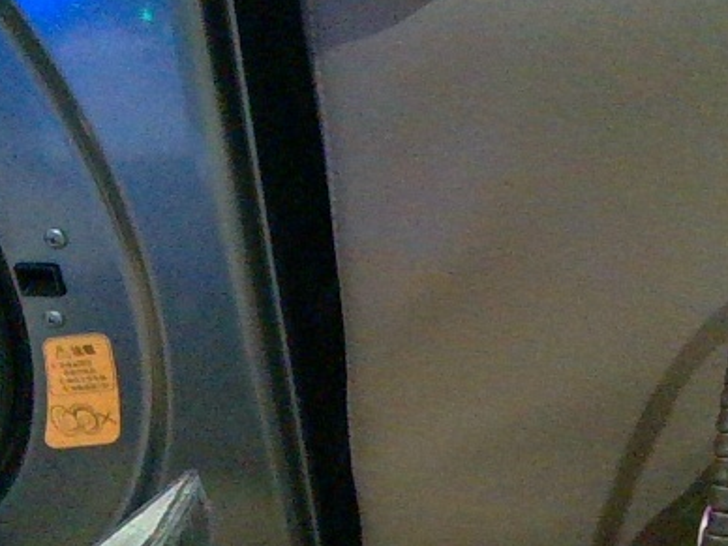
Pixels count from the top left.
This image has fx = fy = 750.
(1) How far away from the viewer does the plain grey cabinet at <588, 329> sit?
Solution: 320 millimeters
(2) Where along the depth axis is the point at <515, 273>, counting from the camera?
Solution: 312 millimeters
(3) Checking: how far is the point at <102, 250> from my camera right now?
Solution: 319 millimeters
